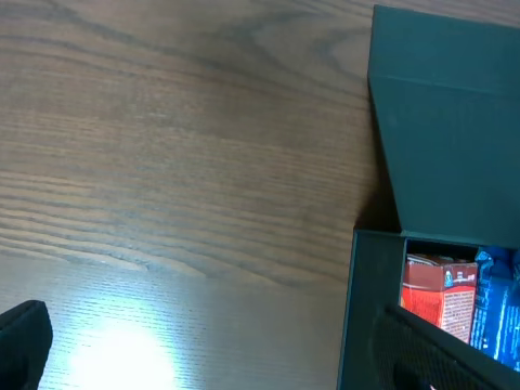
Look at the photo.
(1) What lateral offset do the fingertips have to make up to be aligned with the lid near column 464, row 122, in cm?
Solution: Right by 26.1 cm.
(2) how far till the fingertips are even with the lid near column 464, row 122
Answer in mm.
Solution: 282 mm.
